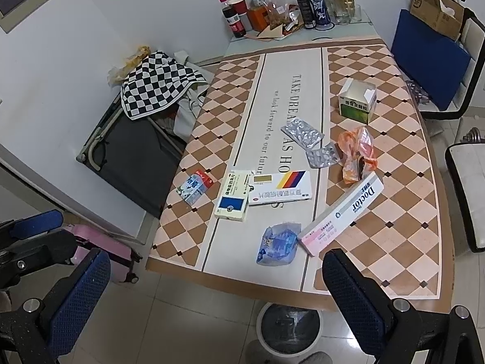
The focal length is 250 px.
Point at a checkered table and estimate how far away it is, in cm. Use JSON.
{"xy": [403, 194], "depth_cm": 49.6}
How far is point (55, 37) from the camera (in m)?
0.926
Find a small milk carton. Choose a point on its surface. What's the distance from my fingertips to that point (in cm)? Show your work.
Where the fingertips would meet: pixel (219, 246), depth ≈ 12.9 cm
Small milk carton: pixel (196, 186), depth ≈ 77.3 cm
Forward = object depth − fingertip depth = 77.3 − 12.9 = 64.4 cm
Right of the fingertips ≈ -6.3 cm
Down from the fingertips ≈ -0.6 cm
Distance = √(forward² + right² + down²) = √(64.4² + (-6.3)² + (-0.6)²) = 64.7 cm
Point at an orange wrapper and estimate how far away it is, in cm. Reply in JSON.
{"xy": [355, 154], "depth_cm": 57.1}
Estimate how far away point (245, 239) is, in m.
0.630
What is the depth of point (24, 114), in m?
0.869
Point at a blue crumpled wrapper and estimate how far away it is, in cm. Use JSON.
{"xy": [278, 243], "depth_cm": 57.2}
